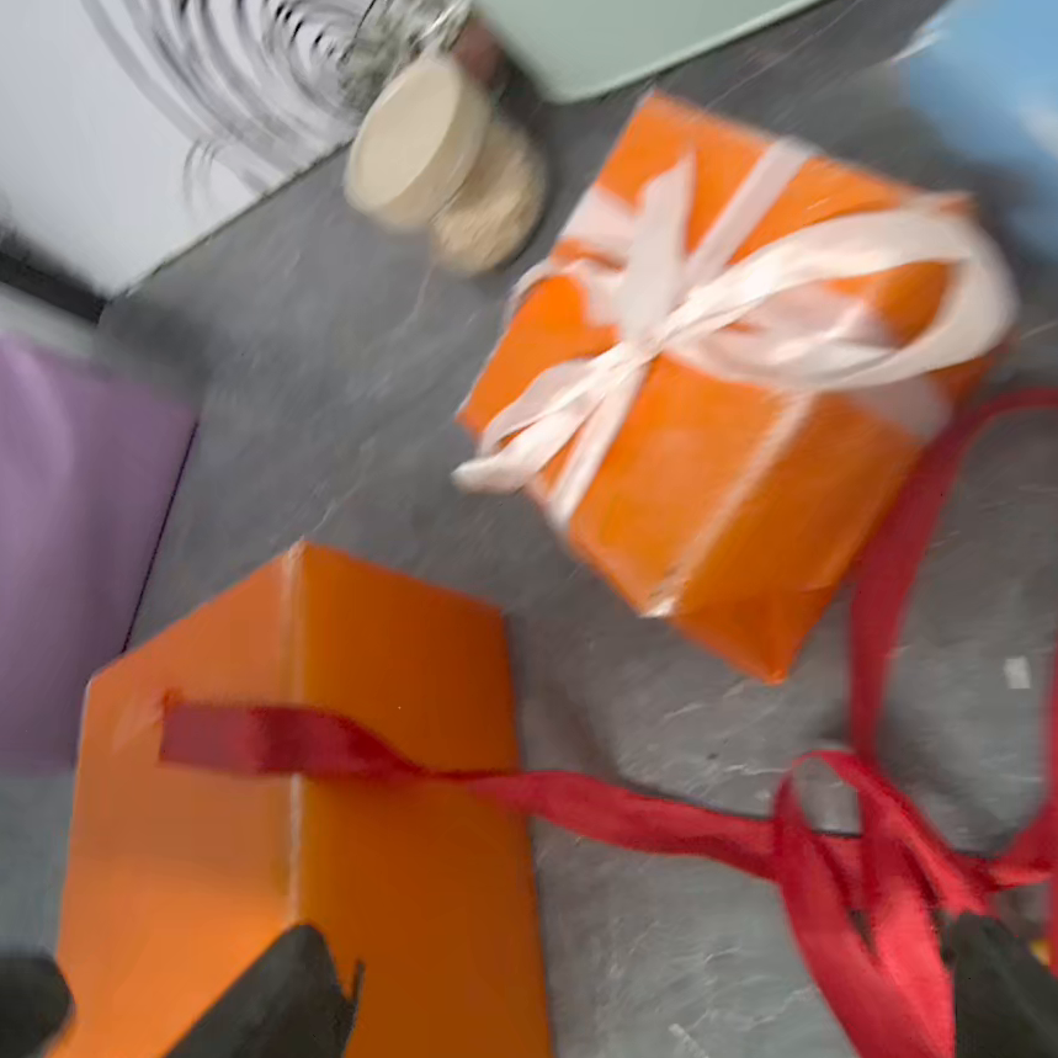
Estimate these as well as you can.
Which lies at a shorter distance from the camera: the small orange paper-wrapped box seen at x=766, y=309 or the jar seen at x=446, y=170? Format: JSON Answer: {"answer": "small orange paper-wrapped box"}
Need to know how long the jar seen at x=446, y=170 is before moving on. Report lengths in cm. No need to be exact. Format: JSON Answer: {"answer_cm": 10}
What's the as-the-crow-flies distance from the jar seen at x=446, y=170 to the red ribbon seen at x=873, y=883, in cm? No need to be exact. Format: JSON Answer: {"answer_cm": 33}
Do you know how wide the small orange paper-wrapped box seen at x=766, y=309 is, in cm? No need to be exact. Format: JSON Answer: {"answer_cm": 14}
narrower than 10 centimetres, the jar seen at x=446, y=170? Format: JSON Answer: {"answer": true}
